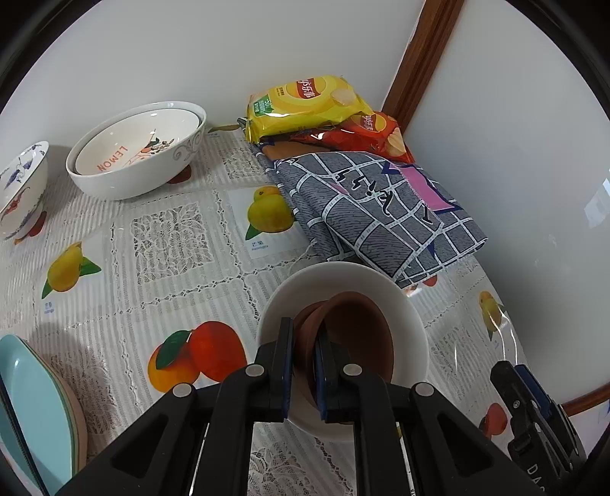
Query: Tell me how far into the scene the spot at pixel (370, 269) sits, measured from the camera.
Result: 0.166 m
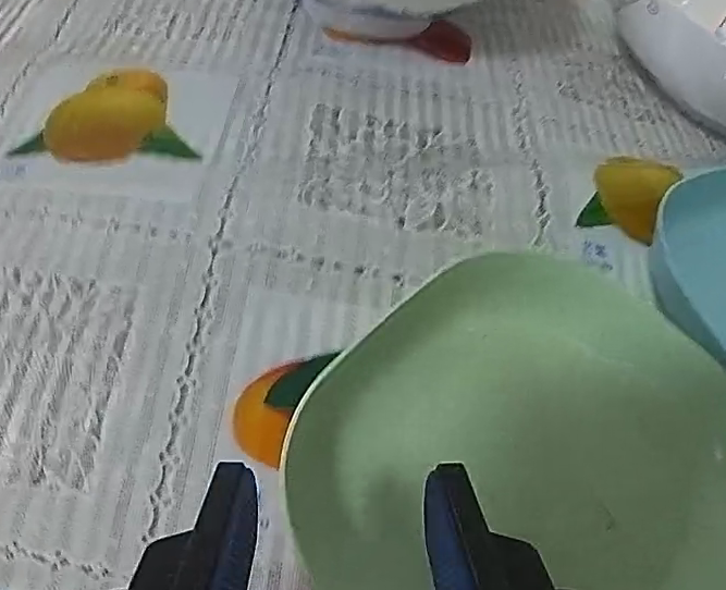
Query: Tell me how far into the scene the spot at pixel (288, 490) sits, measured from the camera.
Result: 0.163 m
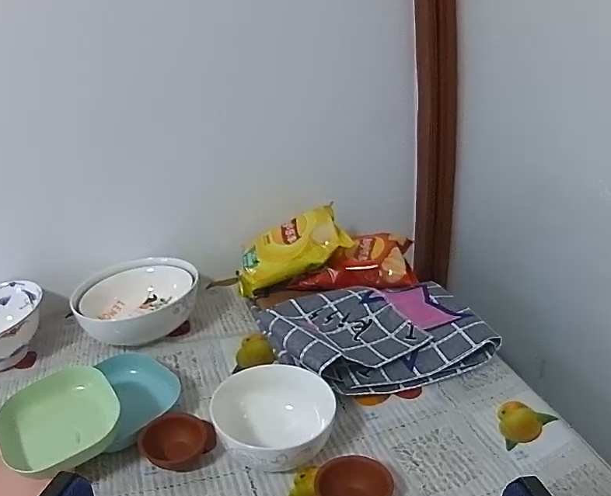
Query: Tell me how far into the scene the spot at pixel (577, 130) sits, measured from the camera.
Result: 0.536 m
